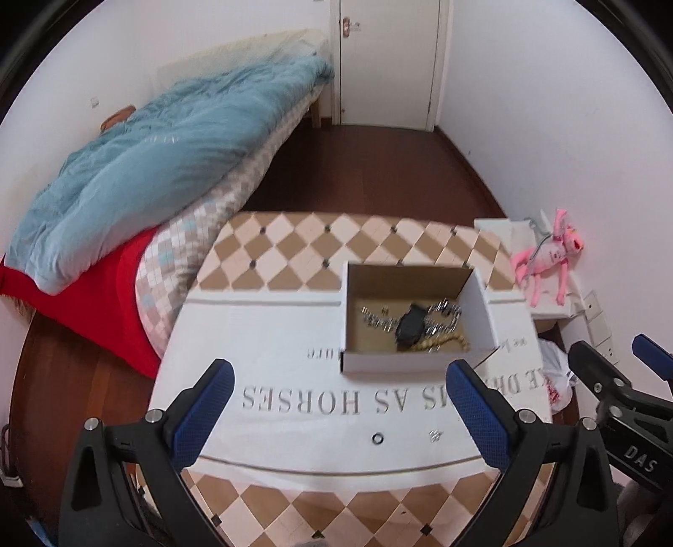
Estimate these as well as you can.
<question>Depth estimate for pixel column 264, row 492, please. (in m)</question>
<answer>0.203 metres</answer>
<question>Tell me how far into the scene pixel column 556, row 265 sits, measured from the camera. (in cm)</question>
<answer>67.5 centimetres</answer>
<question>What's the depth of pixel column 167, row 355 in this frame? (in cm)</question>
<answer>30.9 centimetres</answer>
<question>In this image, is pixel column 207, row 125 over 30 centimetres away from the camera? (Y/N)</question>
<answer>Y</answer>
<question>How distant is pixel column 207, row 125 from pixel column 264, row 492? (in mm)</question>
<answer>716 millimetres</answer>
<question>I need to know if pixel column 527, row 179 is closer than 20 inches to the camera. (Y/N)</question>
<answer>N</answer>
